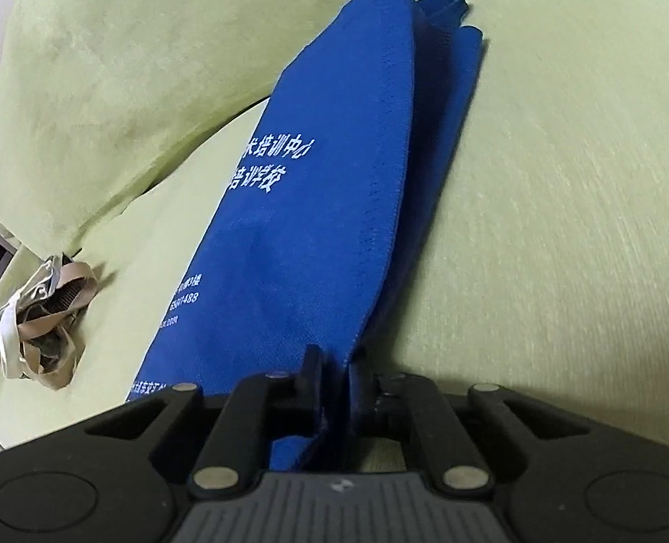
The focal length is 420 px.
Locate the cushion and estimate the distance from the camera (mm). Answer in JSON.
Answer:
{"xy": [608, 172], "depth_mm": 138}

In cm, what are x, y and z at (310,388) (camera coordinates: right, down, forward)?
(-0.6, 2.8, 9.7)

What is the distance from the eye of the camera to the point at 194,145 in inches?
24.63

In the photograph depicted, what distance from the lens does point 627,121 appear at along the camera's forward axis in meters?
0.142

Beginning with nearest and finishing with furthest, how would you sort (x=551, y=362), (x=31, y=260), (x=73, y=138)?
(x=551, y=362) → (x=73, y=138) → (x=31, y=260)

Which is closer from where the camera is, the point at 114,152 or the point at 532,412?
the point at 532,412

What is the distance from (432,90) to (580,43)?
0.097 meters

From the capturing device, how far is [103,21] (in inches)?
17.63

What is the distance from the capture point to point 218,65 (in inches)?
19.12

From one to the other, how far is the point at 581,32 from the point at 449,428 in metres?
0.243

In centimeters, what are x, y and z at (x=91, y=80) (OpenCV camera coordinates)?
(-38.8, -29.8, 53.8)

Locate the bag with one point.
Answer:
[317, 184]

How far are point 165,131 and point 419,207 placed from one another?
0.549 m

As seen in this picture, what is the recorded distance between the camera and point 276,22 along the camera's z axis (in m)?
0.422

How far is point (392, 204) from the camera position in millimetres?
152

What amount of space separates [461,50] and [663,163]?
0.476 feet

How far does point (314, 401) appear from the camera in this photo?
9.2cm

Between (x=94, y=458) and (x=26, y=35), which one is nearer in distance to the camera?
(x=94, y=458)

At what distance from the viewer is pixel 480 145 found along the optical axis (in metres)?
0.196
